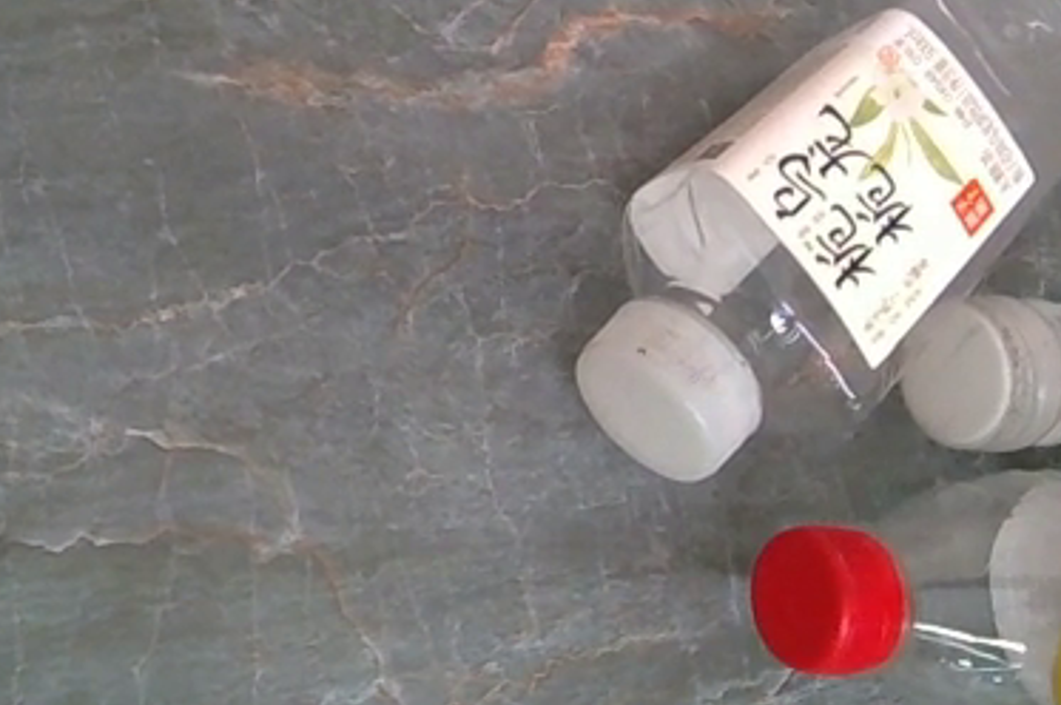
The true width of the red cap is 1.3 inches.
The segment joining the labelled bottle at pixel 863,191 and the red cap at pixel 832,604 has a length of 3.7 inches.
From the viewpoint of this photo, the red cap is 9.3 inches away.
